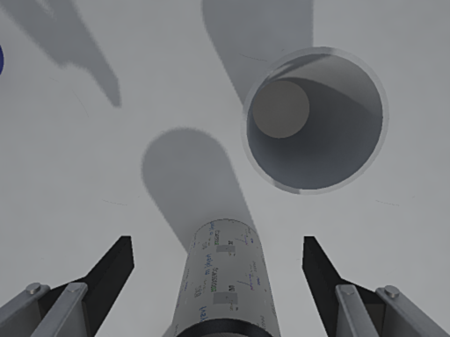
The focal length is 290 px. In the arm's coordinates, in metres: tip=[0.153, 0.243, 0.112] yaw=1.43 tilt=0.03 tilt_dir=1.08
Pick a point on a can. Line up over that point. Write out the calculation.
Can: pixel (225, 285)
Going straight down, the gripper lands at: (221, 183)
Error right in the picture ≈ 0.004 m
Error up in the picture ≈ -0.032 m
Picture right, in the arm's axes = (cos(yaw), sin(yaw)) = (cos(1.43), sin(1.43)) = (0.140, 0.990)
Picture up, in the arm's axes = (-sin(yaw), cos(yaw)) = (-0.990, 0.140)
Move = error right * picture right + error up * picture up = 0.004 * (0.140, 0.990) + (-0.032) * (-0.990, 0.140) = (0.032, -0.001) m
New position = tip + move = (0.153, 0.243) + (0.032, -0.001) = (0.185, 0.242) m
Length of the move = sqrt(0.032^2 + (-0.001)^2) = 0.032 m
Lined up already (within 0.02 m)? 0.032 >= 0.02, so no
